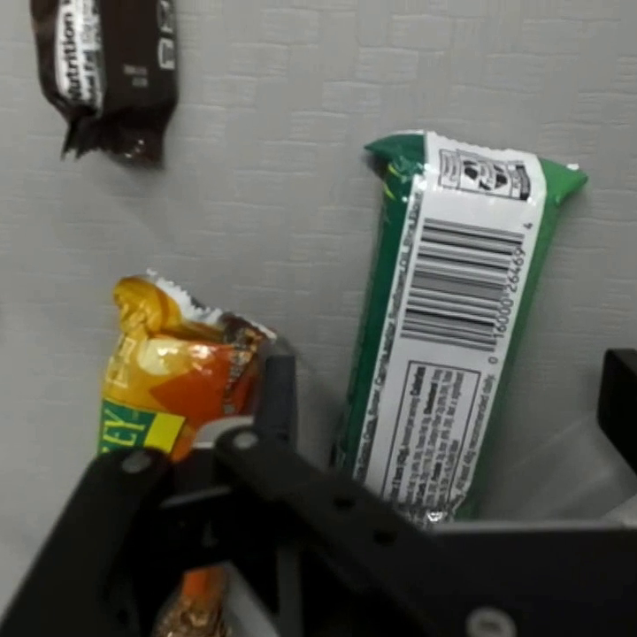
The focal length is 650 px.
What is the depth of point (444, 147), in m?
0.164
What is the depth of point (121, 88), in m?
0.150
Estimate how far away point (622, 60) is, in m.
0.163
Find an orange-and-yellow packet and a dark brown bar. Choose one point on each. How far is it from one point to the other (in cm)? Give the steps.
Orange-and-yellow packet: at (174, 372), depth ~ 17.1 cm
Dark brown bar: at (111, 71), depth ~ 14.6 cm
Offset in the image plane ~ 7.1 cm
Depth offset = 17.1 - 14.6 = 2.5 cm
Straight-line distance = sqrt(offset in the image plane**2 + depth offset**2) = sqrt(7.1**2 + 2.5**2) = 7.5 cm
